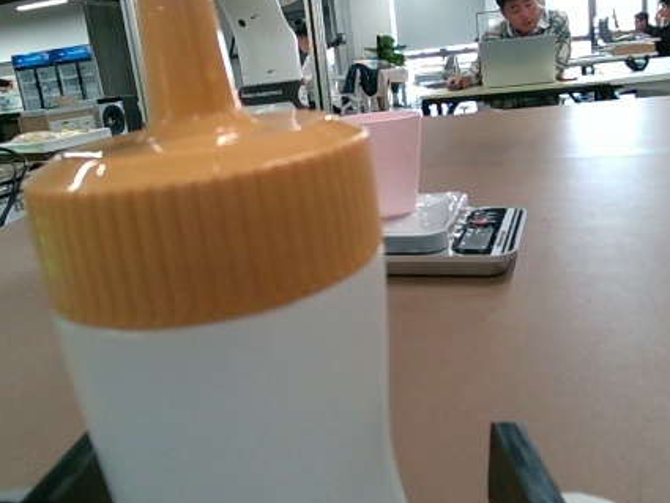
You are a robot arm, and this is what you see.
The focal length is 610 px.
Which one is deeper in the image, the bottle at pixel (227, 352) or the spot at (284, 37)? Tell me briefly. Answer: The spot at (284, 37) sits farther back.
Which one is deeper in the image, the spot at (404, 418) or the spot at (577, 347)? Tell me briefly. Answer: The spot at (577, 347) sits farther back.
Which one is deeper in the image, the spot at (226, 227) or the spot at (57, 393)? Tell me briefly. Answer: The spot at (57, 393) sits farther back.
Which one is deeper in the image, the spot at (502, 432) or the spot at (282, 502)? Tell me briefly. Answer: The spot at (502, 432) sits farther back.
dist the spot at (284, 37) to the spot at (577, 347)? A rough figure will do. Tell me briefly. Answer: They're about 35 inches apart.
